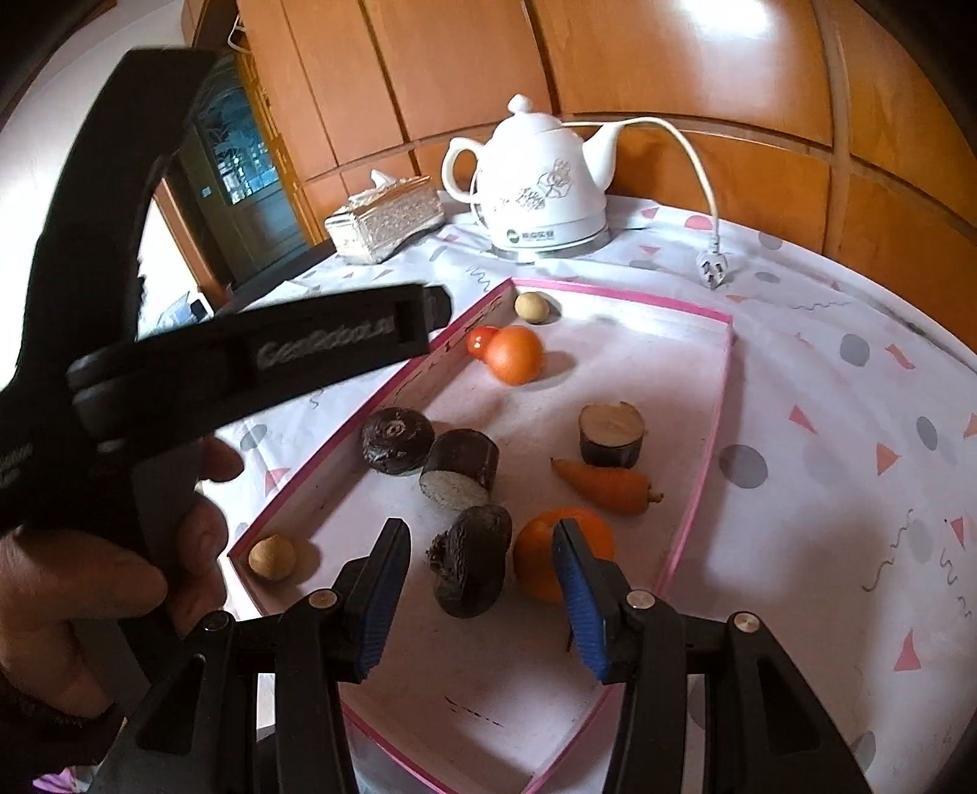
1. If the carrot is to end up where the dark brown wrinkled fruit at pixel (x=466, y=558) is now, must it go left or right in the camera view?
Left.
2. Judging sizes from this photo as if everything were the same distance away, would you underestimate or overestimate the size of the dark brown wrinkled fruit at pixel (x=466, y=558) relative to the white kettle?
Overestimate.
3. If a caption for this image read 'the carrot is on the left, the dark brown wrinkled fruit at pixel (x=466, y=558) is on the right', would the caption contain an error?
Yes.
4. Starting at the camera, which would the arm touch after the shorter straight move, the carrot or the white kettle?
The carrot.
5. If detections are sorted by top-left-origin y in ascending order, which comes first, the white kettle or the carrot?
The white kettle.
